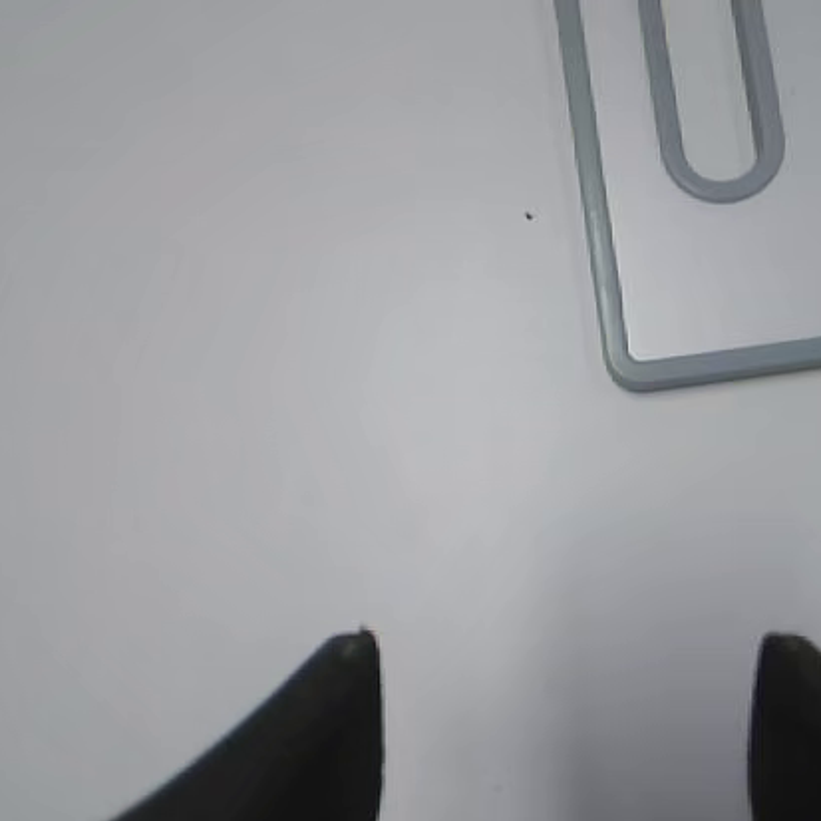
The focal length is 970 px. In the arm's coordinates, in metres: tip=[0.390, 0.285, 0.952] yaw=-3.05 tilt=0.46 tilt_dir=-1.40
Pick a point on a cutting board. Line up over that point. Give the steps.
Cutting board: pixel (702, 362)
Spot straight below the gripper: (581, 612)
Gap right in the image ≈ 0.040 m
Gap up in the image ≈ 0.081 m
Image right, in the arm's axes = (cos(yaw), sin(yaw)) = (cos(-3.05), sin(-3.05)) = (-0.996, -0.091)
Image up, in the arm's axes = (-sin(yaw), cos(yaw)) = (0.091, -0.996)
Move = gap right × image right + gap up × image up = 0.040 × (-0.996, -0.091) + 0.081 × (0.091, -0.996) = (-0.032, -0.084) m
New position = tip + move = (0.390, 0.285) + (-0.032, -0.084) = (0.358, 0.201) m
Distance to move = √((-0.032)² + (-0.084)²) = 0.090 m
Lined up before the move (within 0.02 m)? 0.090 ≥ 0.02, so no
